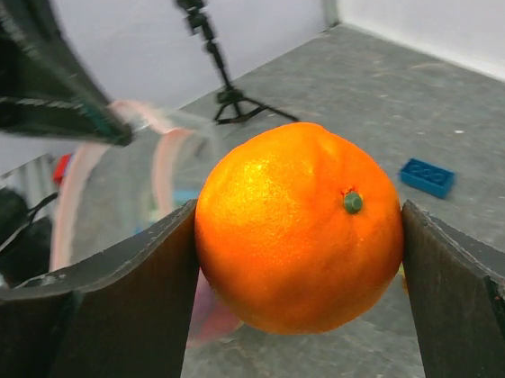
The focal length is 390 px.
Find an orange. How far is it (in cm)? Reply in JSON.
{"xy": [299, 236], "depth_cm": 11.2}
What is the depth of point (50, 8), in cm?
25.1
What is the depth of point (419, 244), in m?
0.121
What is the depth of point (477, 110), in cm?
60.7
